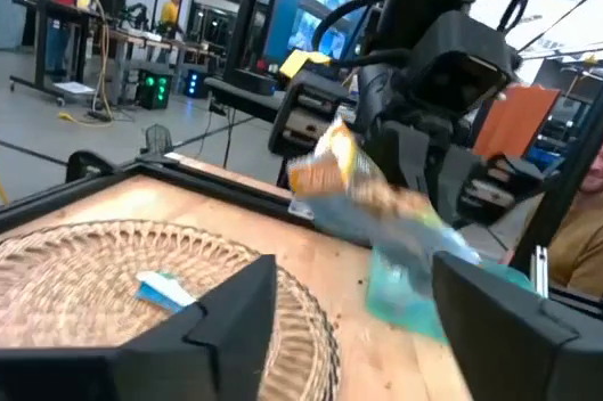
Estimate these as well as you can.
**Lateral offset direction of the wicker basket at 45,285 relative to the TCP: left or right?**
left

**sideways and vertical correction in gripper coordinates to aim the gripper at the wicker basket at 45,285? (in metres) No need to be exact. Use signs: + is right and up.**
(-0.27, -0.14)

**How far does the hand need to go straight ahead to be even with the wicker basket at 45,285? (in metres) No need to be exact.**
0.20

